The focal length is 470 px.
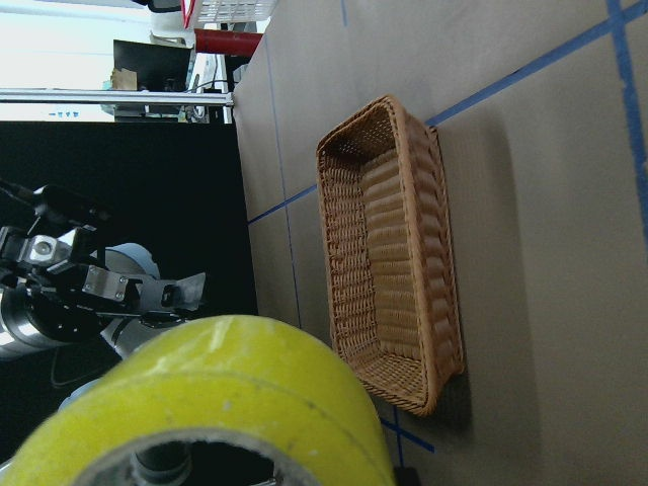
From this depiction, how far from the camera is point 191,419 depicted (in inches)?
3.71

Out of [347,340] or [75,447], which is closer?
[75,447]

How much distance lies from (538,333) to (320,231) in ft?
1.74

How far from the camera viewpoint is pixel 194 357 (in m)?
0.10

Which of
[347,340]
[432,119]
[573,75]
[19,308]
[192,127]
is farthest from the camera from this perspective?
[192,127]

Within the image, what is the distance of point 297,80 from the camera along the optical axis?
0.94 metres

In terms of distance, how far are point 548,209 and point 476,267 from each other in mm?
112

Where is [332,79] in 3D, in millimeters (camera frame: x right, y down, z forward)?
(12, -271, 783)

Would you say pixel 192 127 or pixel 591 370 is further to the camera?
pixel 192 127

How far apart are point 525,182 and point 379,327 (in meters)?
0.33

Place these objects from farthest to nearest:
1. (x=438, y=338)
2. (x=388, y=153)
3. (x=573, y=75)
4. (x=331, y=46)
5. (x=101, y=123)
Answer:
(x=101, y=123) > (x=331, y=46) > (x=388, y=153) > (x=438, y=338) > (x=573, y=75)

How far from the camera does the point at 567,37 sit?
367mm

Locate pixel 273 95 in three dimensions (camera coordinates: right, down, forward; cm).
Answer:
(-12.1, -34.3, 110.0)

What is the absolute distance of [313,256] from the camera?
3.121 ft

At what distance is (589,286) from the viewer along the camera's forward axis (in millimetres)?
369

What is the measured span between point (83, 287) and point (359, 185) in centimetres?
41.0

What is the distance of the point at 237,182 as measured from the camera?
1485mm

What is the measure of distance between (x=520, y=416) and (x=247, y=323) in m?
0.41

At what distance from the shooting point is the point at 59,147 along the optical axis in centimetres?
131.5

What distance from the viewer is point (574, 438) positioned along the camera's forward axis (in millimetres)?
395

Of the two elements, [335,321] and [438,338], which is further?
[335,321]

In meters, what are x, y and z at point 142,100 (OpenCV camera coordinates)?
(-0.529, -0.407, 1.353)

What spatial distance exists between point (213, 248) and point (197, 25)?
2.097 feet
